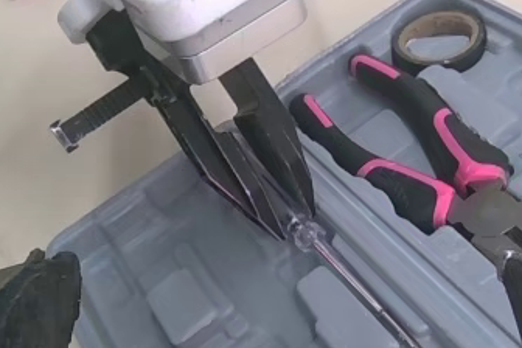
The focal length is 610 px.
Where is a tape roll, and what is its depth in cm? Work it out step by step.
Location: (443, 22)
Edge pixels: (391, 46), (487, 37)
Apparent span = √((487 − 391)² + (46 − 37)²) = 96 px
Actual span ≈ 4.6 cm
Depth = focal length × actual span ÷ apparent span = 610 × 4.6 ÷ 96 = 29.2 cm
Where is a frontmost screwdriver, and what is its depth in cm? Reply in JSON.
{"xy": [305, 232], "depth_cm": 25.7}
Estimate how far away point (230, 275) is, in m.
0.263
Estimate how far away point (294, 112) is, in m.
0.299
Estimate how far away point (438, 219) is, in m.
0.246
